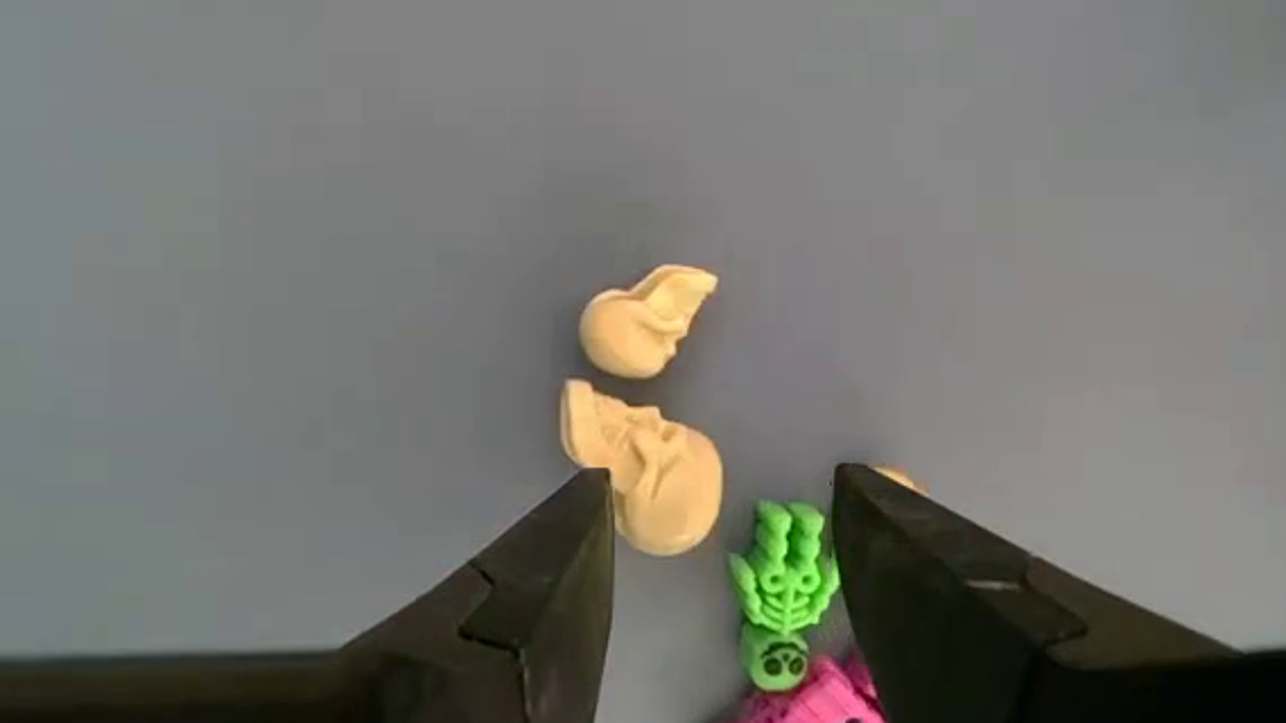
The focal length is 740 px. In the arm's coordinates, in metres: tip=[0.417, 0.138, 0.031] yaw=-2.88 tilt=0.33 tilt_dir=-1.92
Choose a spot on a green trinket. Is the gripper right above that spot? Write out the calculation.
Green trinket: at (783, 579)
Going straight down, the gripper lands at: (687, 489)
Gap right in the image ~ 0.021 m
Gap up in the image ~ -0.019 m
Image right, in the arm's axes = (cos(yaw), sin(yaw)) = (cos(-2.88), sin(-2.88)) = (-0.966, -0.259)
Image up, in the arm's axes = (-sin(yaw), cos(yaw)) = (0.259, -0.966)
Move = gap right * image right + gap up * image up = 0.021 * (-0.966, -0.259) + (-0.019) * (0.259, -0.966) = (-0.025, 0.013) m
Target = tip + move = (0.417, 0.138) + (-0.025, 0.013) = (0.392, 0.151) m
Distance to move = sqrt((-0.025)**2 + 0.013**2) = 0.028 m
Lined up (within 0.02 m)? 0.028 >= 0.02, so no
